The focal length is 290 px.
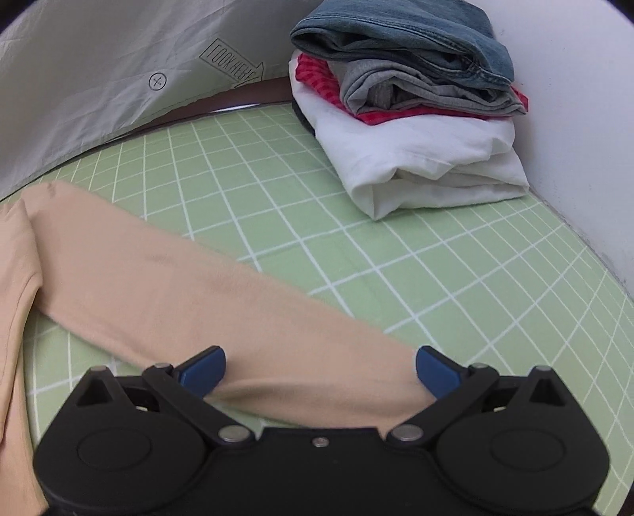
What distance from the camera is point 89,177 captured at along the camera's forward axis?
0.907 feet

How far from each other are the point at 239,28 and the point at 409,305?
0.418m

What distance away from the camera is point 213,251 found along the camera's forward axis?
209mm

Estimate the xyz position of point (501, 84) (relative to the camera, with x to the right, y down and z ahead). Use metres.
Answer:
(0.185, -0.198, 0.218)

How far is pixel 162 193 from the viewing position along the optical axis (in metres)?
0.254

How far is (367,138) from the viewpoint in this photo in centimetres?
23.1

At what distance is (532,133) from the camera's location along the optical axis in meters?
0.313

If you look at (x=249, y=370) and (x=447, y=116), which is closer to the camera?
(x=249, y=370)

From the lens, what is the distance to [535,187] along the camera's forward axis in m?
0.344

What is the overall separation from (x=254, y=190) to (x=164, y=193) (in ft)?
0.308

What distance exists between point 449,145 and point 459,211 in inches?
2.83

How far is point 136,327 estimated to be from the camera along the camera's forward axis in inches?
6.34

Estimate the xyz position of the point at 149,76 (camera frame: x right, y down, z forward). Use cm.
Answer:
(-24.6, -28.1, 29.3)

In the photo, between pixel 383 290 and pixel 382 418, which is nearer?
pixel 382 418

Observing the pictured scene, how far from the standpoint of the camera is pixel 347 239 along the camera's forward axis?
0.230 m

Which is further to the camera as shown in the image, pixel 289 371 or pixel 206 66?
pixel 206 66

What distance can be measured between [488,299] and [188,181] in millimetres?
296
